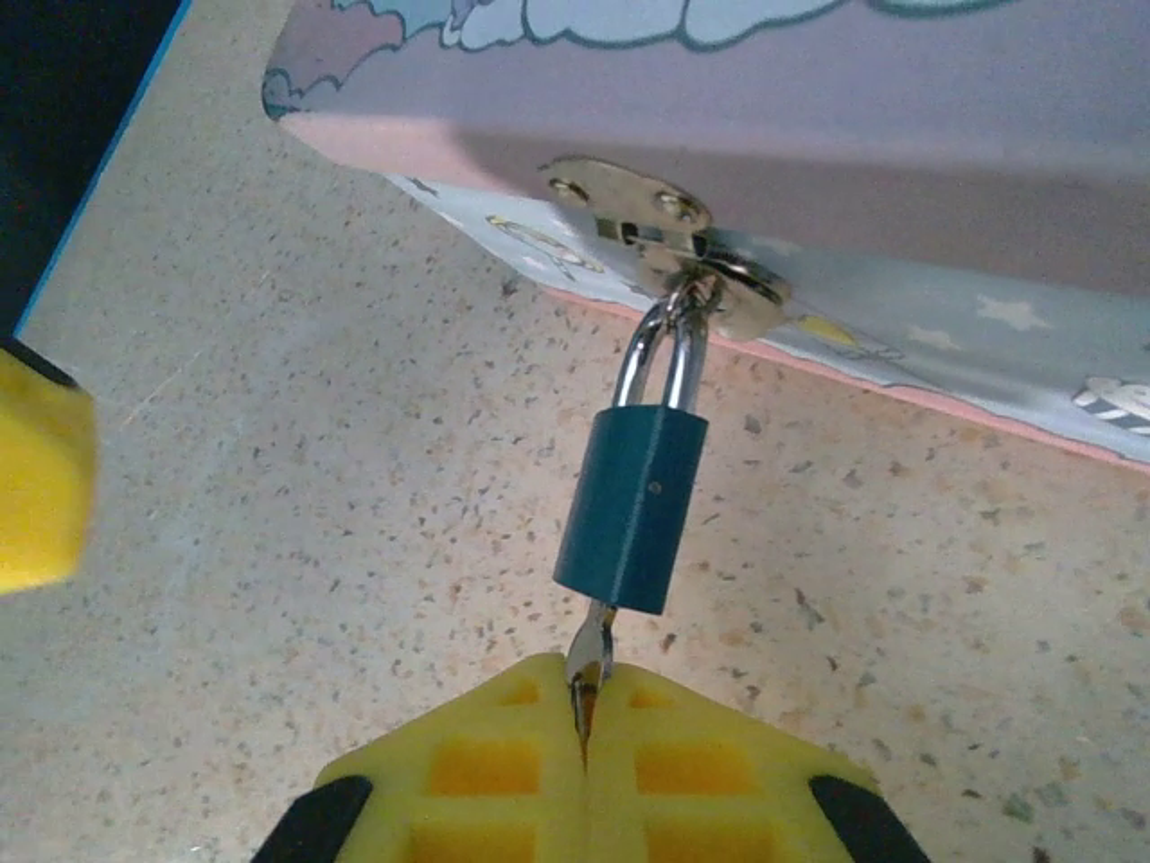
- Camera distance of the padlock seen at (644,450)? Tell me briefly.
- 0.083 meters or so.
- How long does the padlock seen at (644,450) measure from end to end? Tell me briefly.
- Looks like 0.039 meters.
